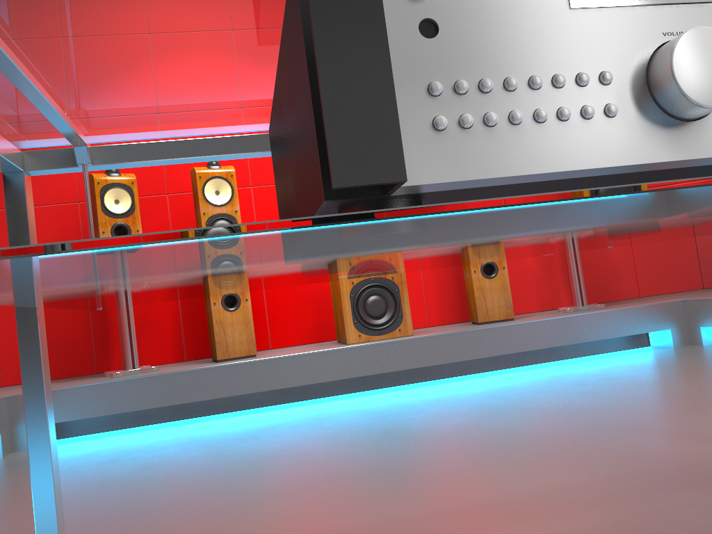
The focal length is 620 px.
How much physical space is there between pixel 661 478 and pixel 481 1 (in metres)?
1.26

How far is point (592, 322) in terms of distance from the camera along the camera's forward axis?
10.7ft

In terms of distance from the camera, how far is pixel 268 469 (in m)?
1.80

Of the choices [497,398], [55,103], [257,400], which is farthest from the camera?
[257,400]

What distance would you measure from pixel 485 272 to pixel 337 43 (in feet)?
11.4

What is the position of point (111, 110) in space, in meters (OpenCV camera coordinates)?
(-0.27, -0.17, 0.67)

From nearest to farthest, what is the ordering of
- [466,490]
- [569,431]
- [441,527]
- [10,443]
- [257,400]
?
[441,527], [466,490], [569,431], [10,443], [257,400]

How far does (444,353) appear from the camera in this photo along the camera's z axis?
309 cm

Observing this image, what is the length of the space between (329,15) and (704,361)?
2.92 meters

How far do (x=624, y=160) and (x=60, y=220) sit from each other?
3.73 m

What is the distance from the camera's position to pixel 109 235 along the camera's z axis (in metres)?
3.07

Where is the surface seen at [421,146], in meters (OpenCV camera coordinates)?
(0.03, -0.06, 0.32)

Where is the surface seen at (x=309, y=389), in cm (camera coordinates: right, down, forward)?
(-24, 62, 315)

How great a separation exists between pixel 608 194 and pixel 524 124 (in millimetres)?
62

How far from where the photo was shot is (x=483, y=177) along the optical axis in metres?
0.33

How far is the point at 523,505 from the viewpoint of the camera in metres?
1.24

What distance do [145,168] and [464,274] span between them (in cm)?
200

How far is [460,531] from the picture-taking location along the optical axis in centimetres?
114

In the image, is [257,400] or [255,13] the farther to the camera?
[257,400]

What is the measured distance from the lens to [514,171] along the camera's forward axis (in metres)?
0.33

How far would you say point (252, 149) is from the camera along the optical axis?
79 cm

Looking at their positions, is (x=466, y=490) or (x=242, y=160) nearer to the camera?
(x=466, y=490)

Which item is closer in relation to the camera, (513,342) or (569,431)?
(569,431)
